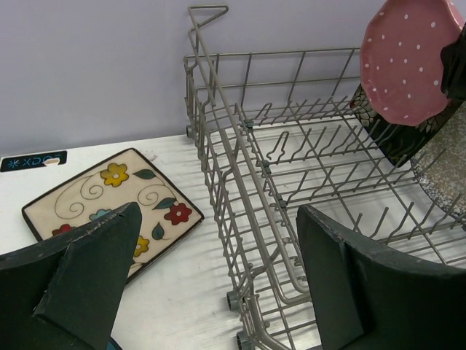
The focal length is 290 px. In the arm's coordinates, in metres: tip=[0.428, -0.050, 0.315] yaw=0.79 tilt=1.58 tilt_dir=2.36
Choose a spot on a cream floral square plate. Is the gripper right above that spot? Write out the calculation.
Cream floral square plate: at (124, 179)
Where the gripper would land: (202, 335)
Offset right in the image ≈ -0.155 m
Offset up in the image ≈ 0.240 m
Image right, in the arm's axes = (cos(yaw), sin(yaw)) = (cos(0.79), sin(0.79)) = (0.704, 0.710)
Image up, in the arm's axes = (-sin(yaw), cos(yaw)) = (-0.710, 0.704)
Move = offset right · image right + offset up · image up = -0.155 · (0.704, 0.710) + 0.240 · (-0.710, 0.704) = (-0.280, 0.059) m
Target = tip + move = (0.428, -0.050) + (-0.280, 0.059) = (0.148, 0.009) m
Length of the move = √((-0.280)² + 0.059²) = 0.286 m
Lined up (within 0.02 m)? 0.286 ≥ 0.02, so no
